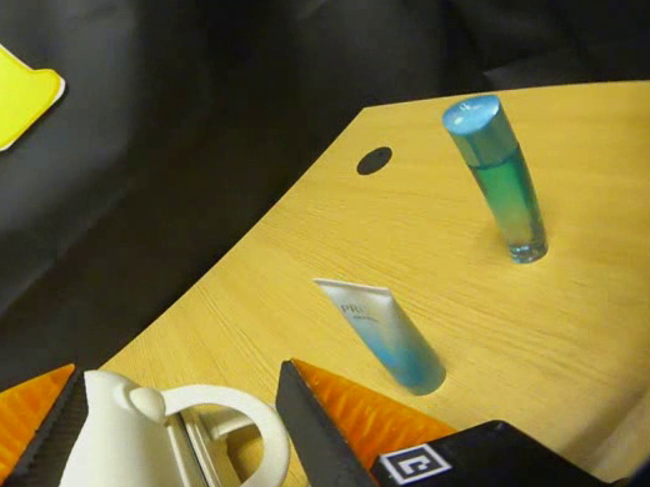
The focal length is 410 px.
Operator: what's the real distance pixel (30, 160) to pixel (225, 129)
Robot: 10.5 inches.
Operator: Identify the one closer to the camera: pixel (454, 58) or pixel (283, 398).
Robot: Pixel (283, 398).
Operator: What's the distance from my viewpoint to pixel (30, 160)?
Robot: 14.9 inches.
